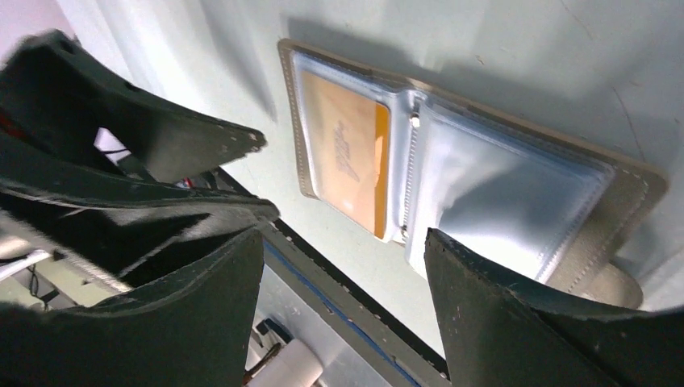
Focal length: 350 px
[request] how far away is the surface at [258, 79] from the camera in this shot
Answer in inches. Tell me briefly.
[reply] Somewhere near 8.4 inches.
[request] Does the surface at [46, 182] fall at a range of less than 10 inches from the camera?
[reply] Yep.
[request] Compared with the surface at [381, 64], is the surface at [150, 47] farther from the camera?
[reply] Yep.
[request] what depth is the surface at [439, 58] at
Answer in inches. Tell me briefly.
[reply] 4.7 inches.
[request] Tell me the distance between the camera and the surface at [581, 276]. Answer in inches. Tell me briefly.
[reply] About 4.8 inches from the camera.
[request] I want to know how far the surface at [15, 160] is from the camera. Answer in inches. Tell me briefly.
[reply] About 4.8 inches from the camera.
